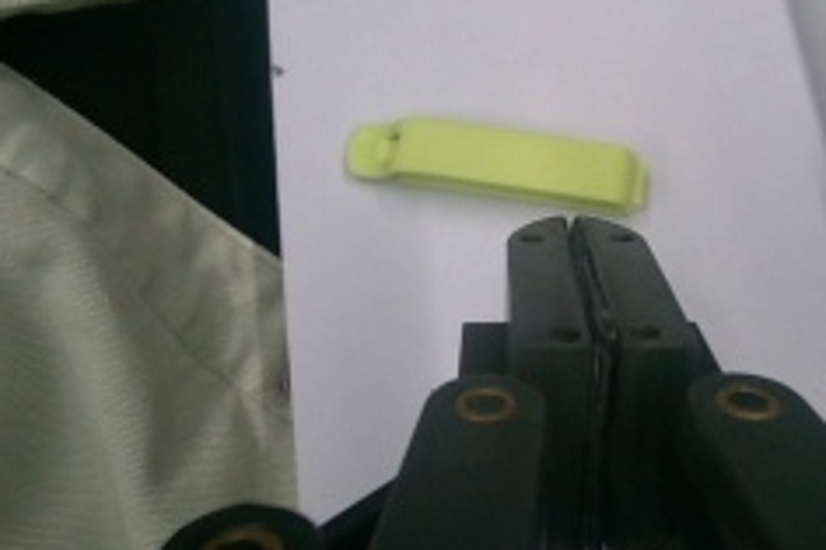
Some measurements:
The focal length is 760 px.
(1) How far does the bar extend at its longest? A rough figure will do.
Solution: Roughly 69 millimeters
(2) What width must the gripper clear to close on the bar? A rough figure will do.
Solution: Roughly 15 millimeters
